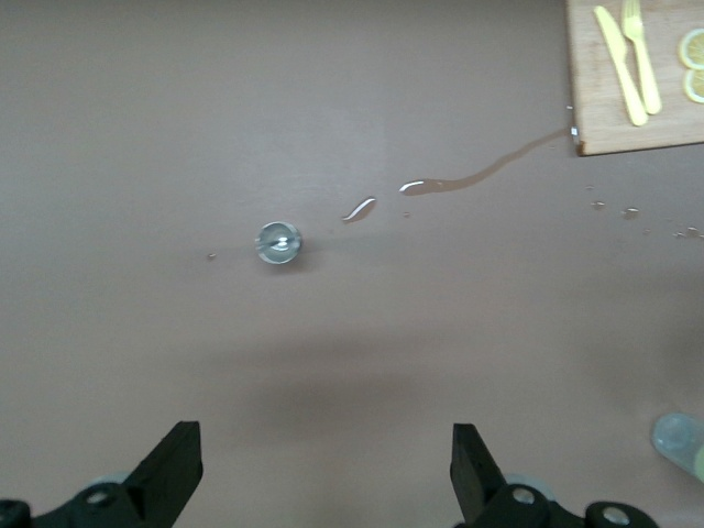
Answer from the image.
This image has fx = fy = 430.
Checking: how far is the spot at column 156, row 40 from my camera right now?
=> Approximately 57.3 centimetres
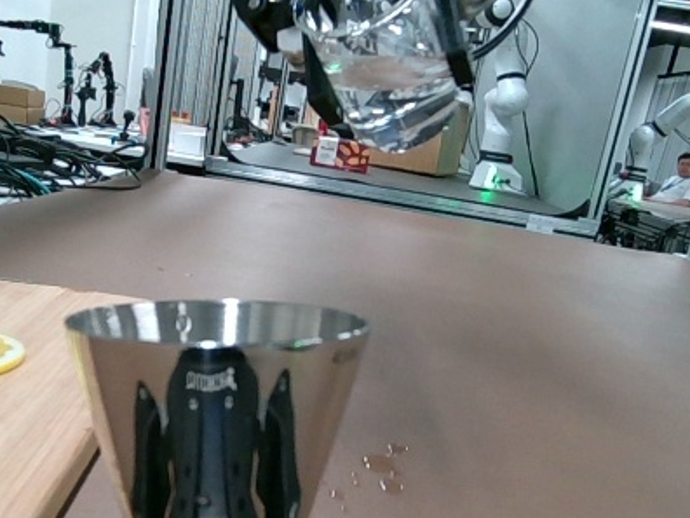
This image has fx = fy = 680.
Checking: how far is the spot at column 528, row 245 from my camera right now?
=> Approximately 128.0 centimetres
